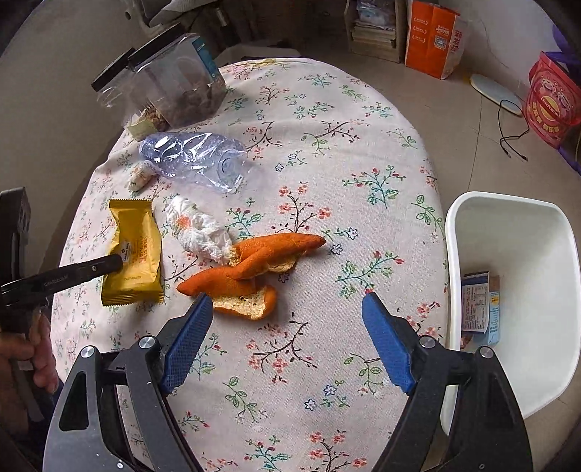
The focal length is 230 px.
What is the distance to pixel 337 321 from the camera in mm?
158

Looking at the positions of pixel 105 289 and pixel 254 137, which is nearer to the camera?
pixel 105 289

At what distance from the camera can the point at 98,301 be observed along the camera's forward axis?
8.77 inches

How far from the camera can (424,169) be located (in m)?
0.187

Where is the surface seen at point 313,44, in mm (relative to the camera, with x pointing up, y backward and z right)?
(1010, -886, 124)

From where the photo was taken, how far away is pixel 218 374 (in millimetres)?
159

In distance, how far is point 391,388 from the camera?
0.416ft

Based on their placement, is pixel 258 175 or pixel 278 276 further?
pixel 258 175

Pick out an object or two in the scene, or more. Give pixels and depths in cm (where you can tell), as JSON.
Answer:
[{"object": "floral tablecloth", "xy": [326, 162], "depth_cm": 21.4}, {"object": "orange peel", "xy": [252, 266], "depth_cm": 16.1}, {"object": "small carton", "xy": [481, 306]}, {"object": "white bin", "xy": [511, 292]}, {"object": "crumpled tissue", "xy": [199, 231], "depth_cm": 18.4}, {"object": "red bag", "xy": [551, 99]}]

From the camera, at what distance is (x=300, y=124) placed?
23.6 cm

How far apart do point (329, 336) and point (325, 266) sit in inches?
2.17

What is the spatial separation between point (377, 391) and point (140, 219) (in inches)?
11.46

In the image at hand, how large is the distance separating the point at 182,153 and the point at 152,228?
0.091 metres

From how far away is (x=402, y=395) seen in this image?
122mm

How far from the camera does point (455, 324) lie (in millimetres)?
126

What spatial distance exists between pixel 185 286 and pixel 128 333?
0.116 meters

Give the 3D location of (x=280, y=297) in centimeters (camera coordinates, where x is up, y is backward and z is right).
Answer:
(-4.8, -17.5, -0.8)

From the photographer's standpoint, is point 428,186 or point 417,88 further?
point 417,88
